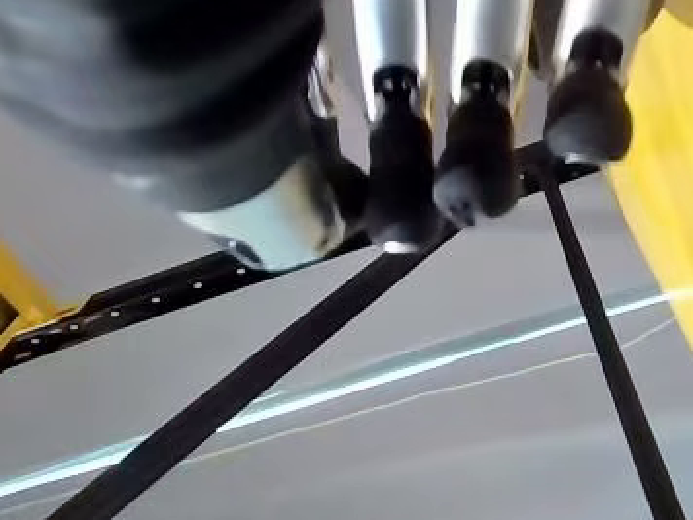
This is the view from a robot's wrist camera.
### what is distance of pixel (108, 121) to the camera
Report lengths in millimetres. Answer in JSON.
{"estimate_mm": 67}

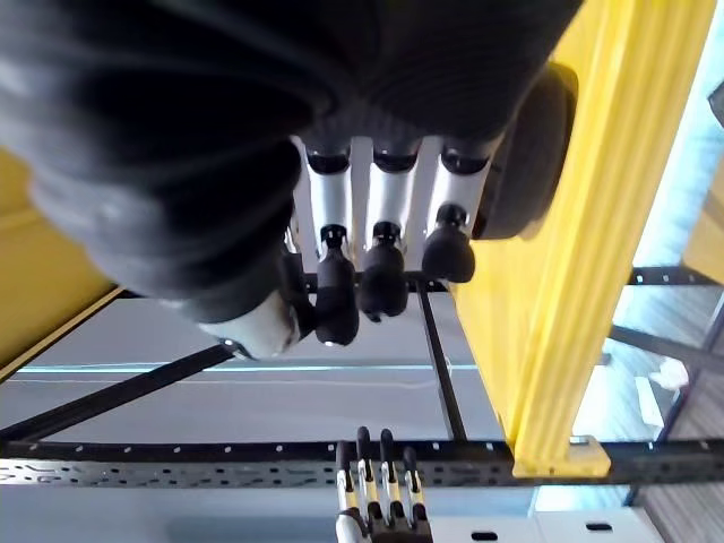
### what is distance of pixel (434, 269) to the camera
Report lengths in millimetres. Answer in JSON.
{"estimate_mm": 126}

